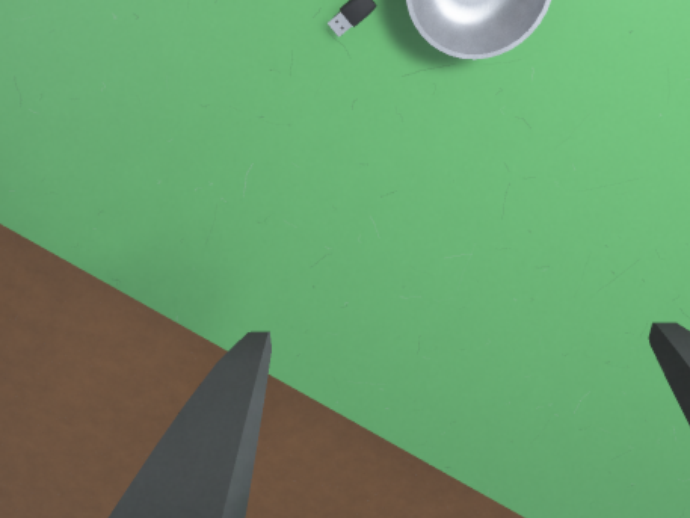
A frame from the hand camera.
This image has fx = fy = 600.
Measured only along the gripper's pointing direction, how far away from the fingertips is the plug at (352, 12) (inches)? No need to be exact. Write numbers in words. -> Twelve inches.
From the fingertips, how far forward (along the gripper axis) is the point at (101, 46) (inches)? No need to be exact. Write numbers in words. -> Twelve inches.
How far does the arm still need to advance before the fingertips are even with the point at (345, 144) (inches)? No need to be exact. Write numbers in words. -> Twelve inches.
